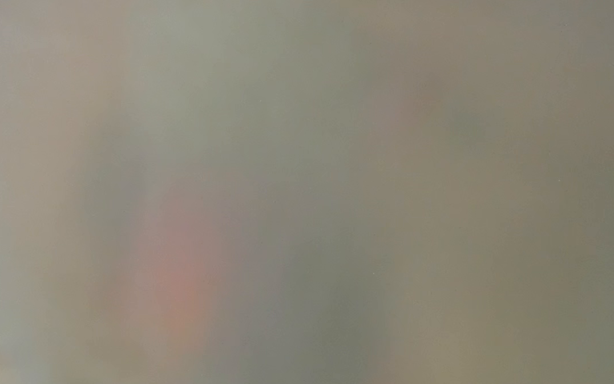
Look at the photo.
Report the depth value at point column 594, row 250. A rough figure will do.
approximately 11 cm
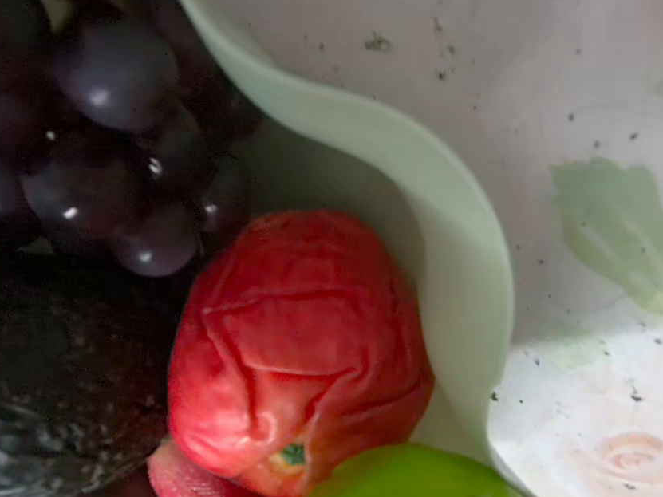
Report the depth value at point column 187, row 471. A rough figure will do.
approximately 16 cm
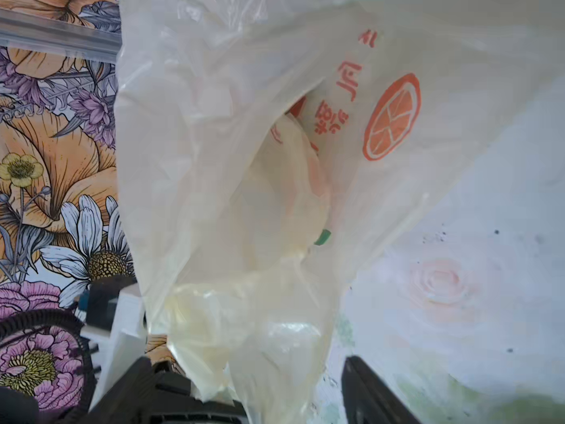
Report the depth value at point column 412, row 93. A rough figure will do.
approximately 22 cm
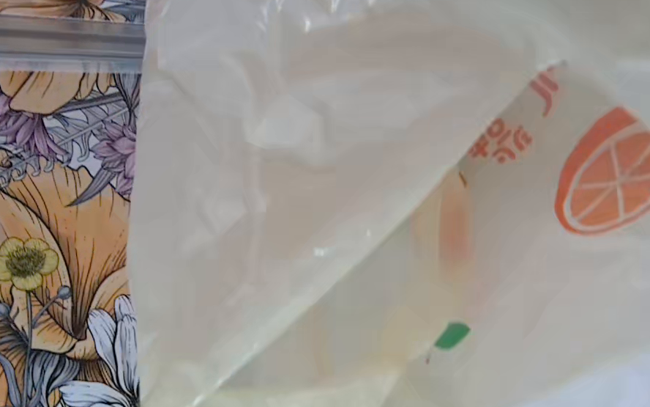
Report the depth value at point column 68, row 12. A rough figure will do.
approximately 61 cm
